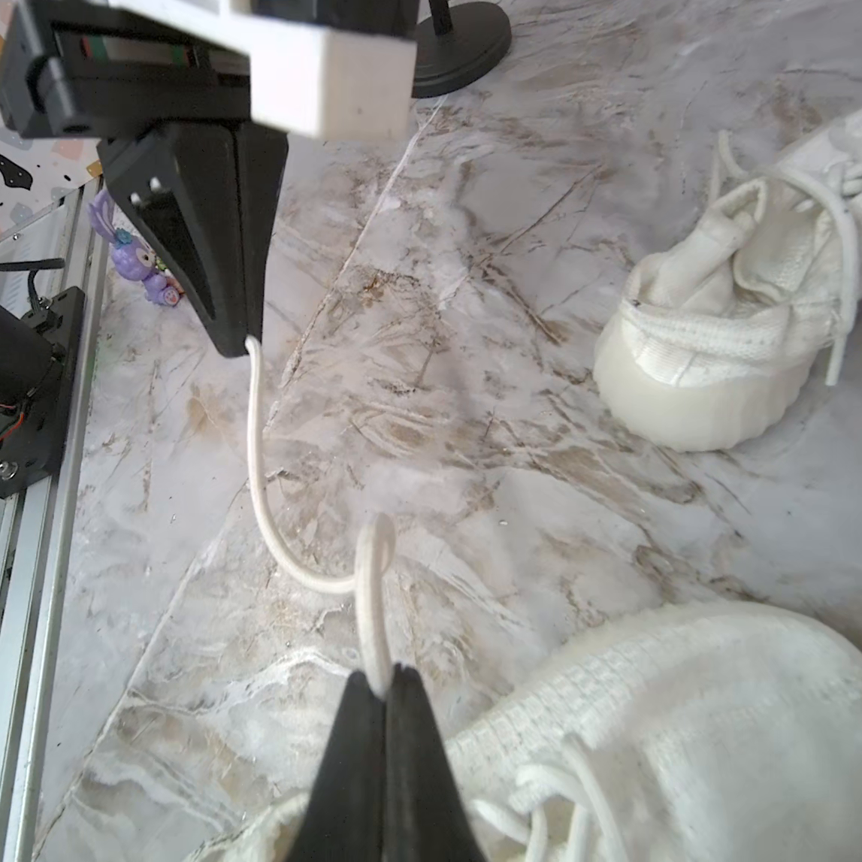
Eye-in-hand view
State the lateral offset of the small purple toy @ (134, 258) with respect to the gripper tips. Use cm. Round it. Left: 20 centimetres.
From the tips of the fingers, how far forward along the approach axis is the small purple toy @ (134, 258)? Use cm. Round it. Around 34 centimetres.
